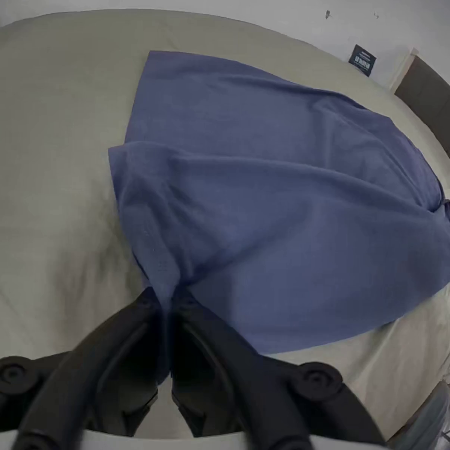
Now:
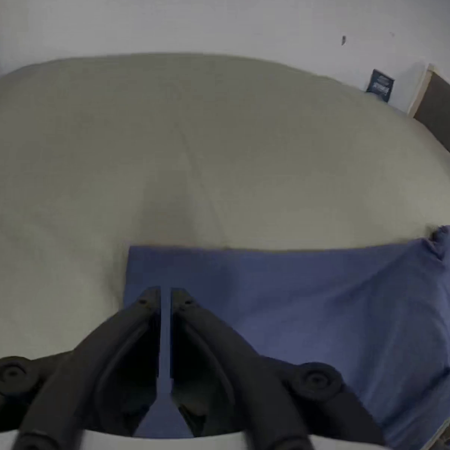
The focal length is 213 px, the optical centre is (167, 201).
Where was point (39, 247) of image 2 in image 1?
[55, 94]
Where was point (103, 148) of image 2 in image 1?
[107, 50]
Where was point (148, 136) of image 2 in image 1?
[143, 46]
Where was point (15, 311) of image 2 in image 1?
[26, 131]
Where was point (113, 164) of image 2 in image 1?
[116, 56]
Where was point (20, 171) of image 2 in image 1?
[35, 66]
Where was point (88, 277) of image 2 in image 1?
[96, 102]
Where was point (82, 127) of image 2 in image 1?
[89, 42]
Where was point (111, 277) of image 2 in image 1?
[114, 100]
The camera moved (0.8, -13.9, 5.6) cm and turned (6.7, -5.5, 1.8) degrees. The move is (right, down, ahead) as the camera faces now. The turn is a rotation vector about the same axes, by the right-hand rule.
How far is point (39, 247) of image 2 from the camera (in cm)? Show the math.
Same point in image 1: (55, 94)
Lens distortion: too large to triangulate
Depth by eye ≈ 17.6 cm
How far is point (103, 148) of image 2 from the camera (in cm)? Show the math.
Same point in image 1: (107, 50)
Lens distortion: too large to triangulate
Depth by eye ≈ 26.2 cm
